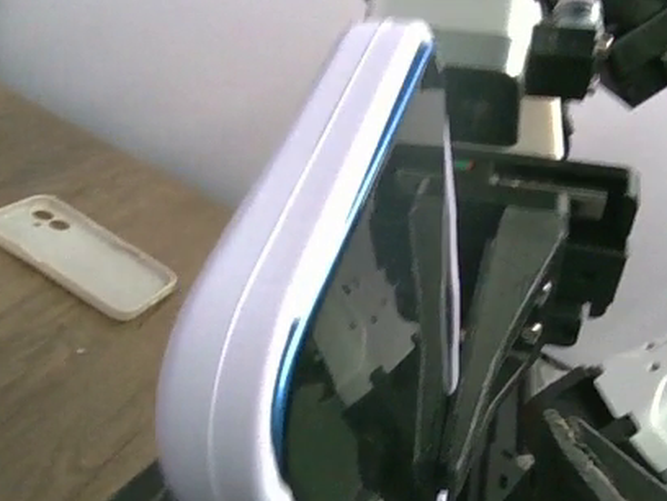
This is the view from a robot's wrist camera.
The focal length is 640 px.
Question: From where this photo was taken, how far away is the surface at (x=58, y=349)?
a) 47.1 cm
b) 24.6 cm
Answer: a)

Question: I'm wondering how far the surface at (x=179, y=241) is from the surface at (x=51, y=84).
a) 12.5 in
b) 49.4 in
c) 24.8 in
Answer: a)

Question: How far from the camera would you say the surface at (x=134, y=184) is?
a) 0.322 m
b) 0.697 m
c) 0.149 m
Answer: b)

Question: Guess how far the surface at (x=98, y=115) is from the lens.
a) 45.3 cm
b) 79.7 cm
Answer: b)

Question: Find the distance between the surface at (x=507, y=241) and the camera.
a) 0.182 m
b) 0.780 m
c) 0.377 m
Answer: a)

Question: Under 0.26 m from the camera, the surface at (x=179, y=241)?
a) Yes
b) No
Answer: b)

